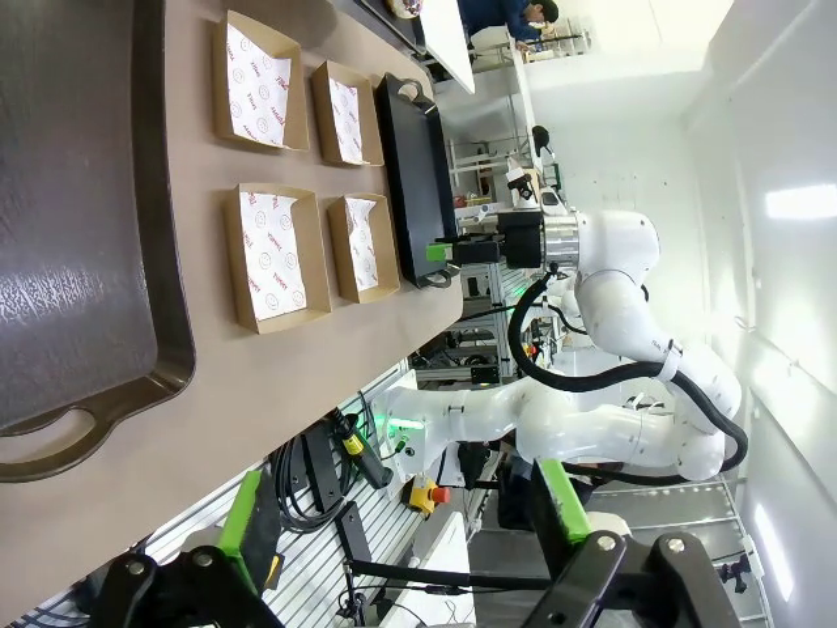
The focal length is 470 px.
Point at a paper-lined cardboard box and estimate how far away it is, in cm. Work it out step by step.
Location: (306, 225)
Edges: (268, 183), (286, 328)
Size in the image = sqrt((286 - 268)**2 + (328 - 183)**2) = 146 px
True size ~ 15.7 cm
Distance from the camera = focal length * true size / size in the image = 470 * 15.7 / 146 = 50.5 cm
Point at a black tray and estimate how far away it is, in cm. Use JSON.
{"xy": [411, 123], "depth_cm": 88.9}
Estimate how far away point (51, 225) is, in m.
0.251
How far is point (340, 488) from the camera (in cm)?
82.4
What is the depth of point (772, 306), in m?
2.567
